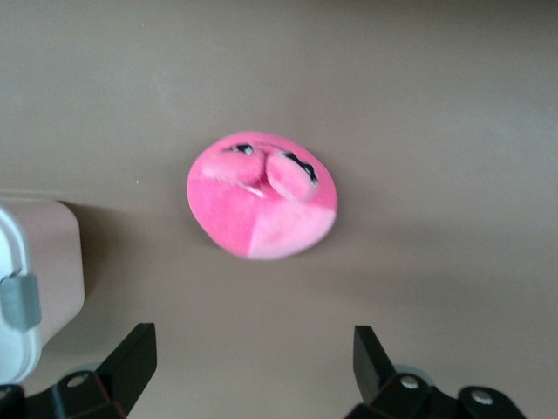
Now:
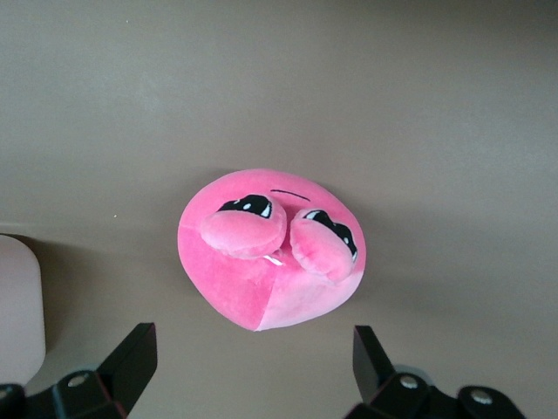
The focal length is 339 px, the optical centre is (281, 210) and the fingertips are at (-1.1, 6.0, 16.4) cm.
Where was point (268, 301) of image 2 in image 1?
[254, 224]
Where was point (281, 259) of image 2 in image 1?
[262, 191]
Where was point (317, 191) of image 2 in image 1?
[293, 145]
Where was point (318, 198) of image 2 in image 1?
[292, 149]
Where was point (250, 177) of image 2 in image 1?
[241, 137]
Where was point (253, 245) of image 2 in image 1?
[238, 172]
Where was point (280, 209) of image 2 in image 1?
[260, 151]
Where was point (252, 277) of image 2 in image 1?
[242, 208]
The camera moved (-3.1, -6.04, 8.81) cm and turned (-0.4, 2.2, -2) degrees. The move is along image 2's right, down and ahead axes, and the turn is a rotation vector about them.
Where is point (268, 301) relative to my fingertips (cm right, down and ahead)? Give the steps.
In image 1: (254, 224)
Lens distortion: small
Corrected for the turn = (254, 224) rotated by (0.4, -2.2, 2) degrees = (240, 220)
Shift in y = 220 − 301 = -81 px
Pixels from centre = 220 − 210 = 10 px
Depth = (focal length × move down − pixels from centre × move ahead) / shift = (339 × (-6.04) − 10 × 8.81) / (-81) = (-2047.56 − 88.1) / (-81) = -2135.66 / (-81) = 26.4 cm
Right of the camera = (x − centre x) × depth / focal length = (268 − 281) × 26.4 / 339 = -1.0 cm
Down from the camera = (y − centre y) × depth / focal length = (301 − 210) × 26.4 / 339 = 7.1 cm
Offset = (right, down, depth) − fingertips = (-1.0, 7.1, 26.4) − (-1.1, 6.0, 16.4) = (0.1, 1.1, 10.0) cm
Is that point where the fingertips would close? no
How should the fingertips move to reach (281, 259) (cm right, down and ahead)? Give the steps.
In image 1: (262, 191)
Lens distortion: small
Corrected for the turn = (262, 191) rotated by (0.4, -2.2, 2) degrees = (250, 188)
Shift in y = 188 − 259 = -71 px
Pixels from centre = 188 − 210 = -22 px
Depth = (focal length × move down − pixels from centre × move ahead) / shift = (339 × (-6.04) − (-22) × 8.81) / (-71) = (-2047.56 − (-193.82)) / (-71) = -1853.74 / (-71) = 26.1 cm
Right of the camera = (x − centre x) × depth / focal length = (281 − 281) × 26.1 / 339 = 0.0 cm
Down from the camera = (y − centre y) × depth / focal length = (259 − 210) × 26.1 / 339 = 3.8 cm
Offset = (right, down, depth) − fingertips = (0.0, 3.8, 26.1) − (-1.1, 6.0, 16.4) = (1.1, -2.2, 9.7) cm
Is that point where the fingertips would close? no
